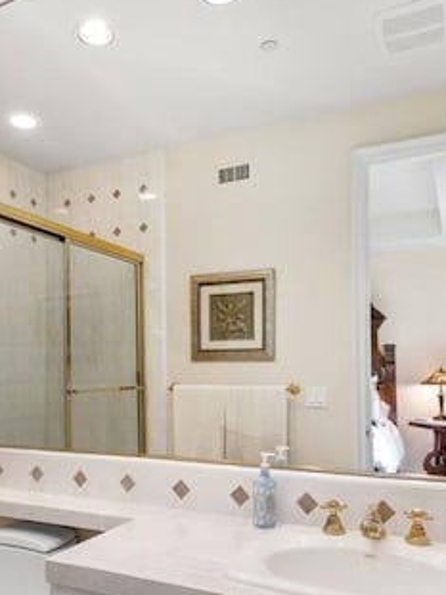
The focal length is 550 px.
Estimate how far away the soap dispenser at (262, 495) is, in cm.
140.4
